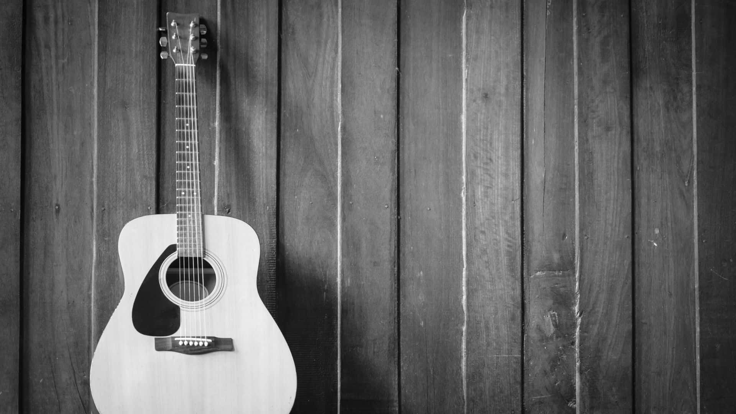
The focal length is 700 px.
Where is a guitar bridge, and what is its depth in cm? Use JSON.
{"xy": [193, 345], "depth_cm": 146.9}
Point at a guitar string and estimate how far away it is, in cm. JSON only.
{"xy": [185, 187], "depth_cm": 155.5}
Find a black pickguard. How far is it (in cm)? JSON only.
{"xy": [155, 304], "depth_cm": 148.9}
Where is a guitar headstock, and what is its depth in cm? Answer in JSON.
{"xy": [183, 38], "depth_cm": 160.8}
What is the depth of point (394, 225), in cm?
169.7
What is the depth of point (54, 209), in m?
1.675
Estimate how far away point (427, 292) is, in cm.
169.6
